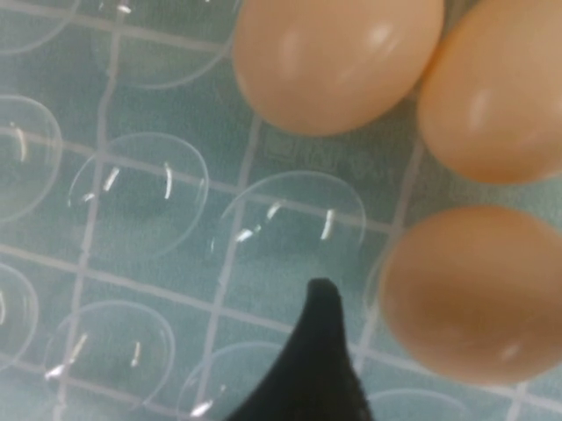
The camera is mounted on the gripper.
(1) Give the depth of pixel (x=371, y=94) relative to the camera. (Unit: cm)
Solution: 12.3 centimeters
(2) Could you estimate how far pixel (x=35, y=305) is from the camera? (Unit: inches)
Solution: 7.4 inches
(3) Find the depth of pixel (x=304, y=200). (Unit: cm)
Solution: 16.4 centimeters
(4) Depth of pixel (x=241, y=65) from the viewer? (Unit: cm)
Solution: 13.3 centimeters
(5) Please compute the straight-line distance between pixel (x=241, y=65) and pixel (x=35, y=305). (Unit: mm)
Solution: 116 millimeters
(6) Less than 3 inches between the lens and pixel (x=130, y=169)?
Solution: nope
